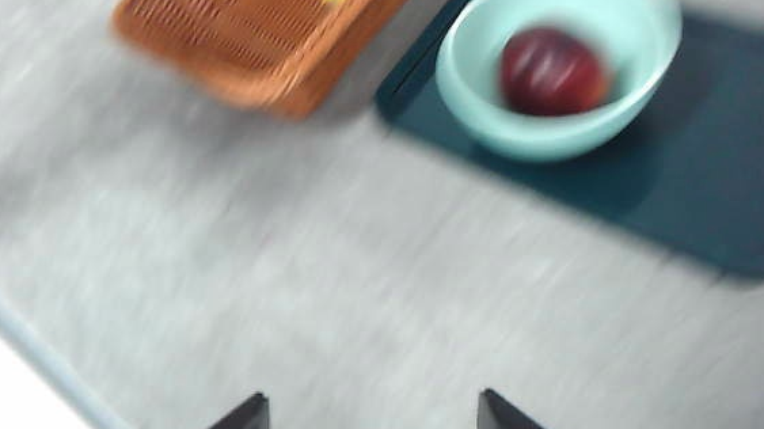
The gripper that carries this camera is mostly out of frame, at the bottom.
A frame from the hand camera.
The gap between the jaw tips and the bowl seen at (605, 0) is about 318 mm.
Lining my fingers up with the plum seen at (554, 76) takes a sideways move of 97 mm to the right.
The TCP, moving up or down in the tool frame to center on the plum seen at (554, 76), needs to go 47 mm up.
